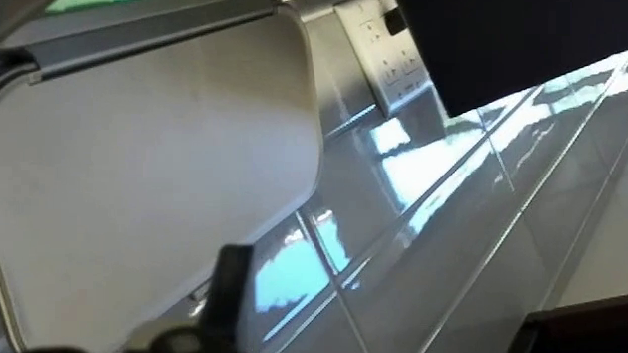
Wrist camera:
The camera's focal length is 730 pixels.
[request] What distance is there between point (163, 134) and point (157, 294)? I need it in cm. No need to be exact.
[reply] ~7 cm
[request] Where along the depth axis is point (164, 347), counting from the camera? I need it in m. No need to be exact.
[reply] Approximately 0.11 m.
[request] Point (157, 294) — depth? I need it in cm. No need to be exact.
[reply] That's 30 cm.
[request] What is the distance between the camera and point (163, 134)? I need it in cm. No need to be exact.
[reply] I'd estimate 31 cm.
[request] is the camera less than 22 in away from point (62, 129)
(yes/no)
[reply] Yes
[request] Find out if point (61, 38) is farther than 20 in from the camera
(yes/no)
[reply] No
